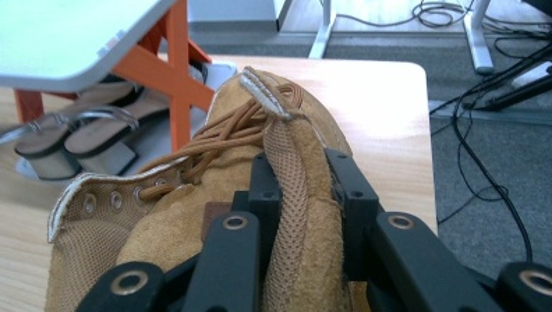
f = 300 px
camera to pixel (285,270) distance pls
Answer in a sentence.
The camera is separated from pixel (285,270) by 0.072 meters.
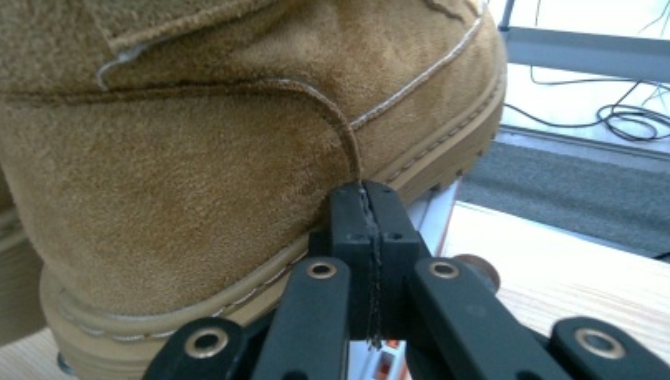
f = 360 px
camera to pixel (251,77) distance pls
Answer in a sentence.
The camera is separated from pixel (251,77) by 0.095 meters.
